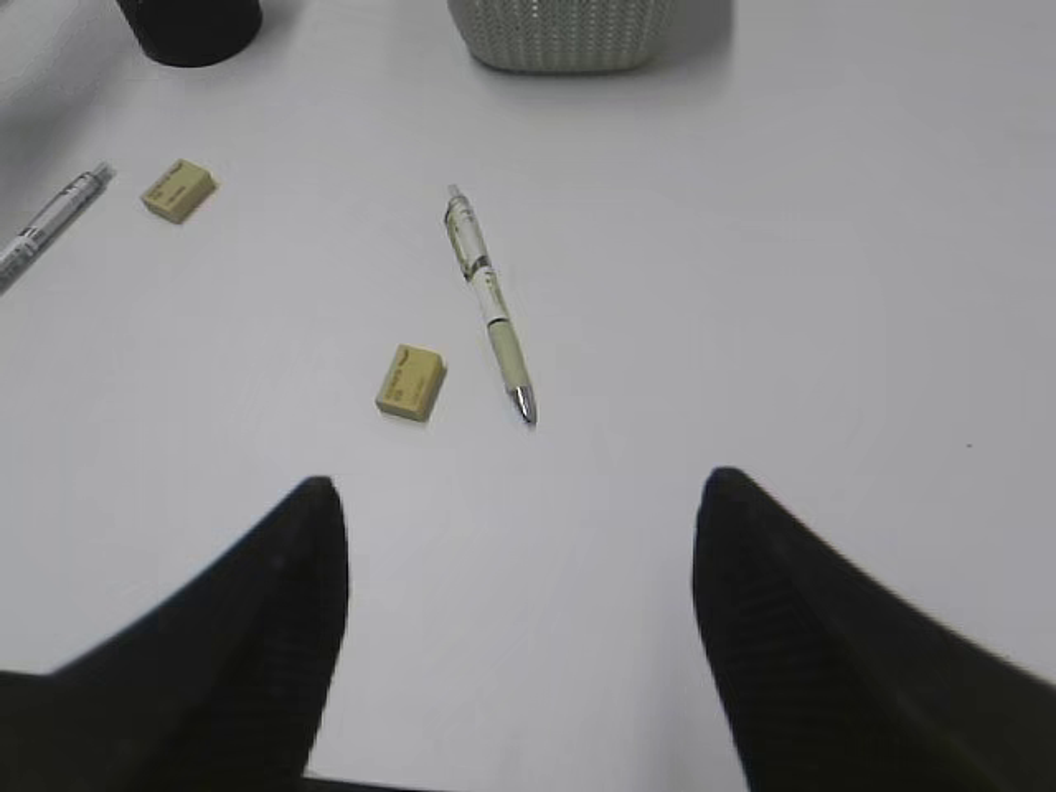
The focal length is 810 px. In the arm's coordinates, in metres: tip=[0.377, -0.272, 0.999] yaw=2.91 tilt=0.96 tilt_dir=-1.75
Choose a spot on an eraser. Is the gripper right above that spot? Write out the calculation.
Eraser: at (408, 391)
Going straight down, the gripper lands at: (554, 722)
Offset right in the picture ≈ -0.061 m
Offset up in the picture ≈ 0.138 m
Picture right, in the arm's axes = (cos(yaw), sin(yaw)) = (cos(2.91), sin(2.91)) = (-0.973, 0.230)
Picture up, in the arm's axes = (-sin(yaw), cos(yaw)) = (-0.230, -0.973)
Move = offset right × picture right + offset up × picture up = -0.061 × (-0.973, 0.230) + 0.138 × (-0.230, -0.973) = (0.028, -0.148) m
Target = tip + move = (0.377, -0.272) + (0.028, -0.148) = (0.405, -0.420) m
Distance to move = √(0.028² + (-0.148)²) = 0.151 m
Lined up (within 0.02 m)? 0.151 ≥ 0.02, so no
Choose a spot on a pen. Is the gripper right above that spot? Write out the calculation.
Pen: at (467, 240)
Going straight down, the gripper lands at: (554, 722)
Offset right in the picture ≈ -0.036 m
Offset up in the picture ≈ 0.228 m
Picture right, in the arm's axes = (cos(yaw), sin(yaw)) = (cos(2.91), sin(2.91)) = (-0.973, 0.230)
Picture up, in the arm's axes = (-sin(yaw), cos(yaw)) = (-0.230, -0.973)
Move = offset right × picture right + offset up × picture up = -0.036 × (-0.973, 0.230) + 0.228 × (-0.230, -0.973) = (-0.017, -0.230) m
Target = tip + move = (0.377, -0.272) + (-0.017, -0.230) = (0.360, -0.502) m
Distance to move = √((-0.017)² + (-0.230)²) = 0.231 m
Lined up (within 0.02 m)? 0.231 ≥ 0.02, so no
